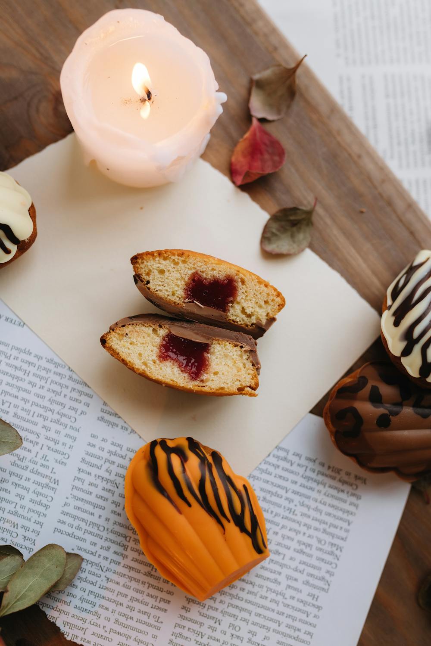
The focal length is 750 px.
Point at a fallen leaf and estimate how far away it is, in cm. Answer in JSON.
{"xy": [256, 155], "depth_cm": 35.5}
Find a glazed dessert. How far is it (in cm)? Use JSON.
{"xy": [195, 515], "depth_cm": 32.1}
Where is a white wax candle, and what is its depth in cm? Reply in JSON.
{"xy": [140, 98], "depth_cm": 32.9}
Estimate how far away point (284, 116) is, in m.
0.363
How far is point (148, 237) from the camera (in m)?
0.357
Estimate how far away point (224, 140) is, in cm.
36.1
